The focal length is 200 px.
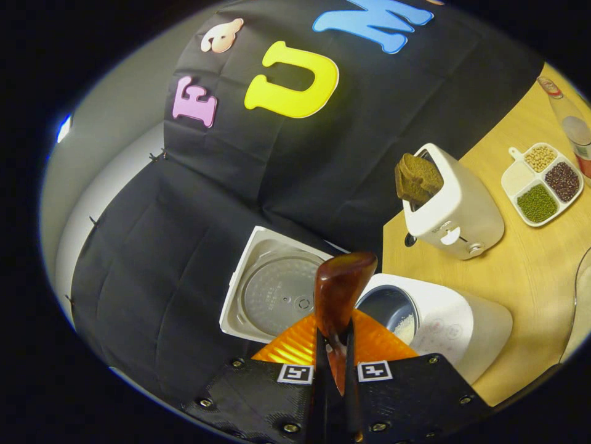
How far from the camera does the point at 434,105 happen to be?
38.3 cm

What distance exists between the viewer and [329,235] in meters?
1.01

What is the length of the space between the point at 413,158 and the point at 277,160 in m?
0.58

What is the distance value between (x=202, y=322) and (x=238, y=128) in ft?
3.40

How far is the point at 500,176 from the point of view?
24.4 centimetres

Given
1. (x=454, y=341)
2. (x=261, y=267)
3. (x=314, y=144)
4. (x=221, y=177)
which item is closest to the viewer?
(x=454, y=341)

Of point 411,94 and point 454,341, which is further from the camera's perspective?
point 411,94

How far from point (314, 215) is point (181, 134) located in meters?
0.88

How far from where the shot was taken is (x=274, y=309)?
342mm

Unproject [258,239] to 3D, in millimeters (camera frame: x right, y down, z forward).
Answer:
(-65, 34, 341)

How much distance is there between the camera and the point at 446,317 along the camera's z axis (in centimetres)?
12.0

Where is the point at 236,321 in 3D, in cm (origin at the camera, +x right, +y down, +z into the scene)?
(-12.2, 20.8, 32.1)

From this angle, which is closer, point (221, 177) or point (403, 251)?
point (403, 251)

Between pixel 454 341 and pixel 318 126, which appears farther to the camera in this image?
pixel 318 126

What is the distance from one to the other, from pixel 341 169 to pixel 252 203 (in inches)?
21.65

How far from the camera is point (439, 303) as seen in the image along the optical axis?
0.14 m

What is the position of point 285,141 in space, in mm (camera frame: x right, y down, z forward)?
(-50, -345, 704)

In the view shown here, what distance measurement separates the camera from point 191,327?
79.4 centimetres

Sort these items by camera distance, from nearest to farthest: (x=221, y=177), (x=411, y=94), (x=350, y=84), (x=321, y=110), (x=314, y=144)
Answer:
(x=411, y=94) → (x=350, y=84) → (x=321, y=110) → (x=314, y=144) → (x=221, y=177)

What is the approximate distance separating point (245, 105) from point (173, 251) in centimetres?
88.6

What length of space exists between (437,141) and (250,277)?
2.238 feet

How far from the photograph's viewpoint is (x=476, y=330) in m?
0.09

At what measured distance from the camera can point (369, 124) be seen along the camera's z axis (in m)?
0.54
